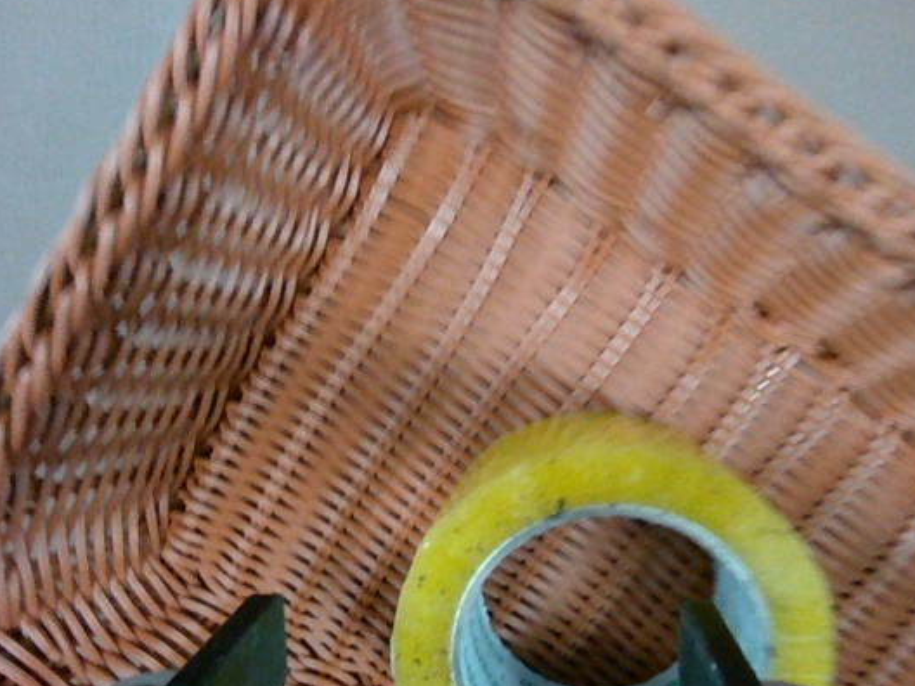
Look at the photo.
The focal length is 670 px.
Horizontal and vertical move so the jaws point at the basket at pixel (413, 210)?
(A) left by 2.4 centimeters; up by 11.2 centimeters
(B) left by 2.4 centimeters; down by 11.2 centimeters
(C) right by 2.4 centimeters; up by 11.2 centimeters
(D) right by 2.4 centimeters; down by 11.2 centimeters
A
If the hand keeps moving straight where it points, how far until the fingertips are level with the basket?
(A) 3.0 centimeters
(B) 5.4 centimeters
B
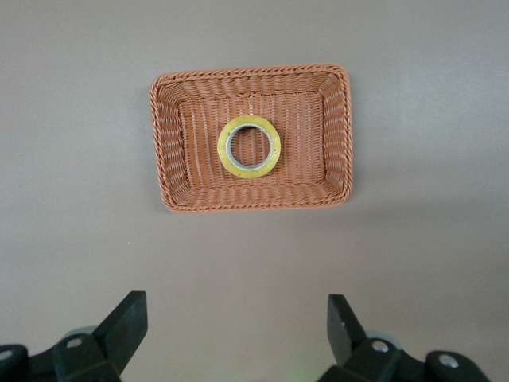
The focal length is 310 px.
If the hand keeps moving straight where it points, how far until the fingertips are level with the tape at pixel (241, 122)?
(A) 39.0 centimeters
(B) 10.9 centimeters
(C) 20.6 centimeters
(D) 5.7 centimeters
A
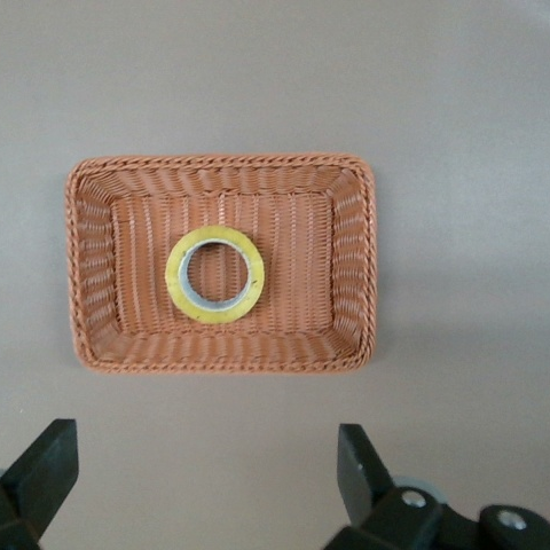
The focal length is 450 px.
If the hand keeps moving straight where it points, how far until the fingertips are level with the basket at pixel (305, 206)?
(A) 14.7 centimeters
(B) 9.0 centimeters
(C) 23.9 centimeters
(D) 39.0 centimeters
D
